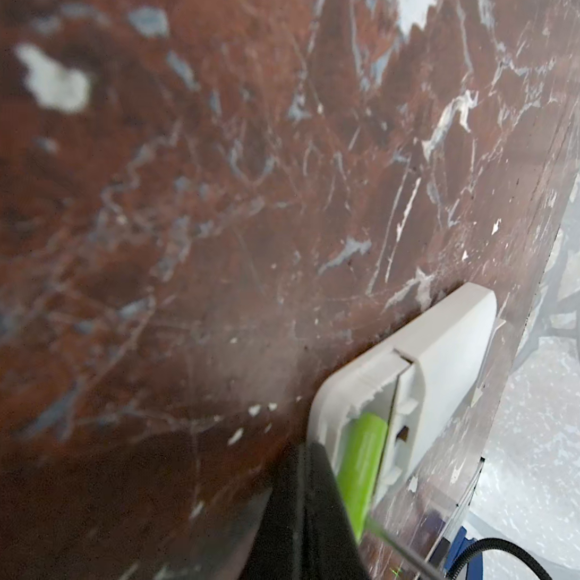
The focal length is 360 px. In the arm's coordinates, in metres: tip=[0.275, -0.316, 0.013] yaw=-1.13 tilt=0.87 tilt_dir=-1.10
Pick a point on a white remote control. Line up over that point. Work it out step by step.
White remote control: at (420, 368)
Spot straight below the gripper: (292, 458)
Gap right in the picture ≈ 0.045 m
Gap up in the picture ≈ 0.008 m
Picture right, in the arm's axes = (cos(yaw), sin(yaw)) = (cos(-1.13), sin(-1.13)) = (0.427, -0.904)
Picture up, in the arm's axes = (-sin(yaw), cos(yaw)) = (0.904, 0.427)
Move = gap right × picture right + gap up × picture up = 0.045 × (0.427, -0.904) + 0.008 × (0.904, 0.427) = (0.026, -0.037) m
Goal = tip + move = (0.275, -0.316) + (0.026, -0.037) = (0.301, -0.353) m
Distance to move = √(0.026² + (-0.037)²) = 0.045 m
Lined up to begin with (within 0.02 m)? 0.045 ≥ 0.02, so no
